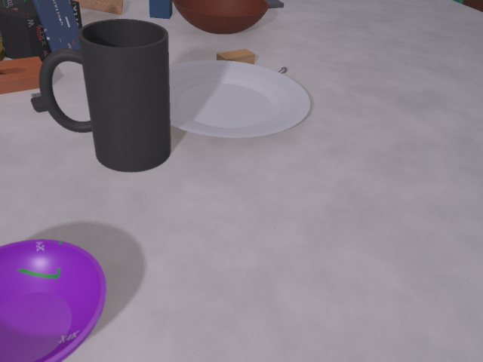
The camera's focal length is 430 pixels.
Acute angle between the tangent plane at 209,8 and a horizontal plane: 41°
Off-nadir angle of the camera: 53°
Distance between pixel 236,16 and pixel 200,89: 182 millimeters
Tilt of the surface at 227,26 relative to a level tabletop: 50°
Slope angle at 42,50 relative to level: 90°
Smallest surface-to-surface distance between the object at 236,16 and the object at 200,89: 109 millimeters
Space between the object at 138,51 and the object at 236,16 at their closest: 271 millimeters
